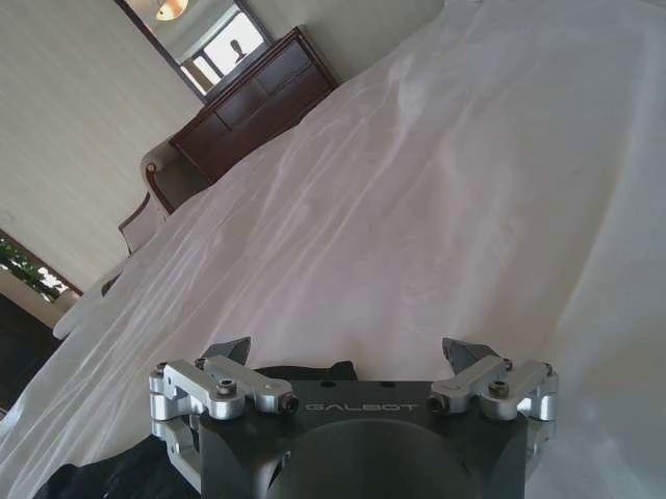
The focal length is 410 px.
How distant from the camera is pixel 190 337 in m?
0.450

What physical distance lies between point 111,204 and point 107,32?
1.378m

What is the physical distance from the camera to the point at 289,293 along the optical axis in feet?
1.188

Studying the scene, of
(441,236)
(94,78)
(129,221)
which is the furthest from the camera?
(129,221)

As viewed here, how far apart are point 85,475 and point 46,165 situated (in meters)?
3.864

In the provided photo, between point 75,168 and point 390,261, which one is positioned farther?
point 75,168

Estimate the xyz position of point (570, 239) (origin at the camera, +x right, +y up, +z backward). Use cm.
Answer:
(12.6, 0.7, -21.2)

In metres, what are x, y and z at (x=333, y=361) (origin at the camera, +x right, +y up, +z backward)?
(0.003, -0.072, -0.272)

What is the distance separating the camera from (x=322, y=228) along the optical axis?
1.420ft

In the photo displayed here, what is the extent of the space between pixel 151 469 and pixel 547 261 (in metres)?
0.313

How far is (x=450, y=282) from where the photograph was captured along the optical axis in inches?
10.02

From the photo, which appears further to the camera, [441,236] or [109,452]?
[109,452]

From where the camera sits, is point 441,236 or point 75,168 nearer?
point 441,236

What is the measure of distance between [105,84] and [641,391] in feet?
12.096

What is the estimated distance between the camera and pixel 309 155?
28.89 inches

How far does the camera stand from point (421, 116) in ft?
1.525

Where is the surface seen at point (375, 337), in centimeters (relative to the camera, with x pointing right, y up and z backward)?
(3.0, -5.5, -26.5)

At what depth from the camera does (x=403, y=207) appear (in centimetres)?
35.4

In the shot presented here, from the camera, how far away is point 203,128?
2741 millimetres

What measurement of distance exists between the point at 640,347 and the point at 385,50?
10.304 feet

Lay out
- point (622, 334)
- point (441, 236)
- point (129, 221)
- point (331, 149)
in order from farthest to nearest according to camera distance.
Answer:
1. point (129, 221)
2. point (331, 149)
3. point (441, 236)
4. point (622, 334)

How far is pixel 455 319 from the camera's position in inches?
9.06

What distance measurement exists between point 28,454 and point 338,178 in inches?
20.55
